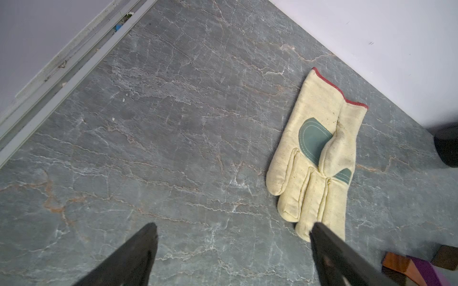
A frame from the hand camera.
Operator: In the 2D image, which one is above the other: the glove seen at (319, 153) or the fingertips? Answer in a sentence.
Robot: The glove seen at (319, 153) appears above the fingertips in the 2D image.
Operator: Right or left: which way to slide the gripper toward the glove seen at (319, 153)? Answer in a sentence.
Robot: In the photo, the glove seen at (319, 153) is found to the right of the gripper.
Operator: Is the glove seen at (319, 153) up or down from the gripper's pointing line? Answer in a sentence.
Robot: In the gripper frame, the vertical direction toward the glove seen at (319, 153) is down.
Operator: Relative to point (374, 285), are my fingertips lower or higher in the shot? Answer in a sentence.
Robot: The fingertips are higher in the shot.
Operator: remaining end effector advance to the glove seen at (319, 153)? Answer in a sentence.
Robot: Along where the gripper points, the separation between its tips and the glove seen at (319, 153) is 15.1cm.
